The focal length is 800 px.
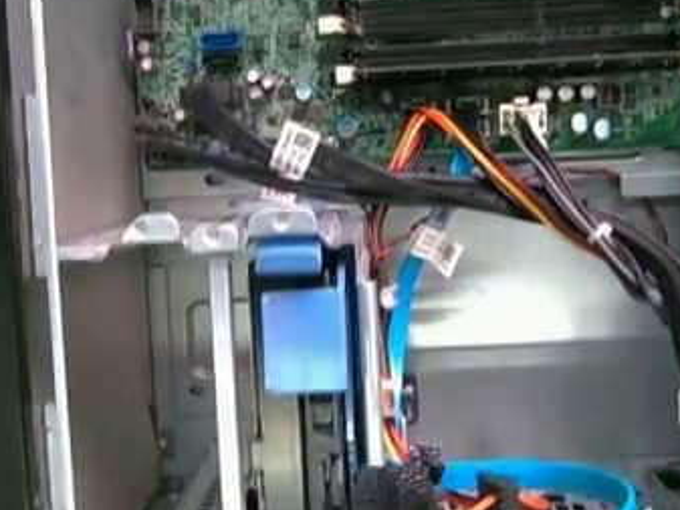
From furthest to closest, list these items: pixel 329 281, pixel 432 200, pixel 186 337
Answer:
pixel 186 337, pixel 432 200, pixel 329 281

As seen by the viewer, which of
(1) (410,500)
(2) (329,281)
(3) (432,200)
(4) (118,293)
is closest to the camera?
(1) (410,500)

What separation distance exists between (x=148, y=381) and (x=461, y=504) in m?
0.18

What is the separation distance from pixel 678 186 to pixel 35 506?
27.5 cm

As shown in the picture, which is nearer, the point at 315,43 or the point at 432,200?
the point at 432,200

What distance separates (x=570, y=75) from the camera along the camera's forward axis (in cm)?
32.6

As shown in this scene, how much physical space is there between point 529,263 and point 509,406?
2.57 inches

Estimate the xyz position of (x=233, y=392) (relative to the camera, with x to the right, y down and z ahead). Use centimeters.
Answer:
(-2.8, 3.5, 21.2)

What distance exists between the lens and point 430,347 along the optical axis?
0.36 metres

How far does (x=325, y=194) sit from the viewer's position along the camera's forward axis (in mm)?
283

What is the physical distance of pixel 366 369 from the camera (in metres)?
0.22

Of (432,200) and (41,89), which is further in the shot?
(432,200)

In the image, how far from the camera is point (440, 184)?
0.28m

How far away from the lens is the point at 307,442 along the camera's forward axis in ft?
0.71

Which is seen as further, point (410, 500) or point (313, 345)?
point (313, 345)

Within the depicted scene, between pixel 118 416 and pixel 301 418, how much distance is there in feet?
0.40

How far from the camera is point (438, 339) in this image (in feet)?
1.19

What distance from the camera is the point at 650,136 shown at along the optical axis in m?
0.33

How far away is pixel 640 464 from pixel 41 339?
277mm

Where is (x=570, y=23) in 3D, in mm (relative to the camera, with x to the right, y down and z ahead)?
(96, -96, 324)

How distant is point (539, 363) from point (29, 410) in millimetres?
234

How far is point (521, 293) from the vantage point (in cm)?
36.0

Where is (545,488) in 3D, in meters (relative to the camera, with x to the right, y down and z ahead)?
(0.056, 0.064, 0.224)
